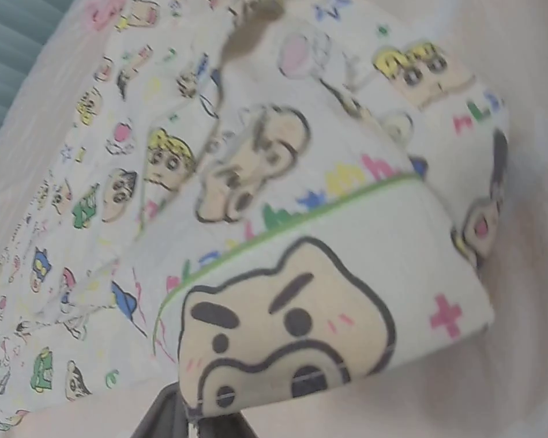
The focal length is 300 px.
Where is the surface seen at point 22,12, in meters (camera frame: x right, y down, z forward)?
(-1.027, -0.958, 0.841)

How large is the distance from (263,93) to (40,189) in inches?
14.68

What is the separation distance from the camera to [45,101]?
0.510 metres

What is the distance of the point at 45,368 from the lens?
0.204 m

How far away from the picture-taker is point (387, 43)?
5.72 inches

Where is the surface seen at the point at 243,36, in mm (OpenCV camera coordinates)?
(-14, -123, 186)

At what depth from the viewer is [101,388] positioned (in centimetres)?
17.7

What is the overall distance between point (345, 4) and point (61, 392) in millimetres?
366

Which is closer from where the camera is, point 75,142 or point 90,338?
point 90,338

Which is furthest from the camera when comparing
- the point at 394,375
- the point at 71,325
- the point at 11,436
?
the point at 11,436

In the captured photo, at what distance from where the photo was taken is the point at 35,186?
385 millimetres

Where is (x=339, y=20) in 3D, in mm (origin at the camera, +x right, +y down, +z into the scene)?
(45, -115, 163)

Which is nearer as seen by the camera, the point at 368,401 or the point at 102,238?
the point at 368,401

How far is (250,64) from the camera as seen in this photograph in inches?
7.07

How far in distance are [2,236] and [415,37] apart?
0.705 meters

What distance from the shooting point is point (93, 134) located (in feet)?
0.918

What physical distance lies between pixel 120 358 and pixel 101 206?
5.37 inches

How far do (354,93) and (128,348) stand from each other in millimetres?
205

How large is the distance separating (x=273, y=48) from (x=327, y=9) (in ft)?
0.140

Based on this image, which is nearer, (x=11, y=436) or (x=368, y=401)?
(x=368, y=401)

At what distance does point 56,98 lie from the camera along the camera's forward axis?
462mm

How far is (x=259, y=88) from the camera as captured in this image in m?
0.168

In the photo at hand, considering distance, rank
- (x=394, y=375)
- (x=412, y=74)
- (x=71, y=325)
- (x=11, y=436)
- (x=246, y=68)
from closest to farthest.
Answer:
(x=394, y=375), (x=412, y=74), (x=246, y=68), (x=71, y=325), (x=11, y=436)
